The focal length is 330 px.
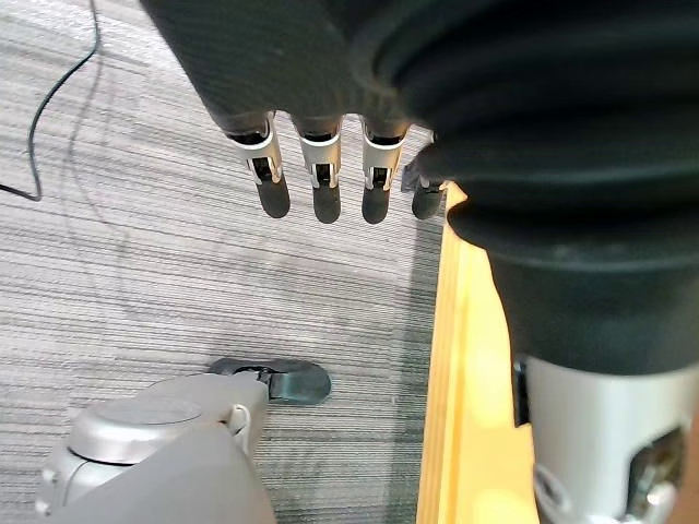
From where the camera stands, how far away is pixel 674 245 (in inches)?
1.59

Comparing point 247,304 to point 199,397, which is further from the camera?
point 247,304

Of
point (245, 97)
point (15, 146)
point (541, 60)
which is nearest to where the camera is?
point (541, 60)

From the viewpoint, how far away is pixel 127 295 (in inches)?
18.79

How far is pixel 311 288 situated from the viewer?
1.824ft

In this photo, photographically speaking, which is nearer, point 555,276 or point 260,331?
point 555,276

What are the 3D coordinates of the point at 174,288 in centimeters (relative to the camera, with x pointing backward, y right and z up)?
(-49.5, -27.6, -2.7)

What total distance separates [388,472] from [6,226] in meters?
0.674

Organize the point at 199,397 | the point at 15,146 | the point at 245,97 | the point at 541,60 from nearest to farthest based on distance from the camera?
the point at 541,60, the point at 245,97, the point at 199,397, the point at 15,146

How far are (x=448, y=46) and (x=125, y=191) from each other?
0.579 meters

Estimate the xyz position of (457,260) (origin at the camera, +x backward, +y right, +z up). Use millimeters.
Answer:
(-420, 126, 14)

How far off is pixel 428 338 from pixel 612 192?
0.593 metres

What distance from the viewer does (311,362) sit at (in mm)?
538

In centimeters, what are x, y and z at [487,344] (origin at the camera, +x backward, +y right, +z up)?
(-40.2, 15.8, -9.0)

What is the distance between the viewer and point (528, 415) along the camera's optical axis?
6.9cm

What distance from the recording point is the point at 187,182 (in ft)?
1.707

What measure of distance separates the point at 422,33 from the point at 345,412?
0.564 m

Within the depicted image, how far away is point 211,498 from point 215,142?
1.773 feet

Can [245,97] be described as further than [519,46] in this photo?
Yes

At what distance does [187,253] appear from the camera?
50.7cm

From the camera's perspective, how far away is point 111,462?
18.2cm

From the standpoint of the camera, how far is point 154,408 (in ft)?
0.735

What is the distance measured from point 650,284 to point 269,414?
0.543m
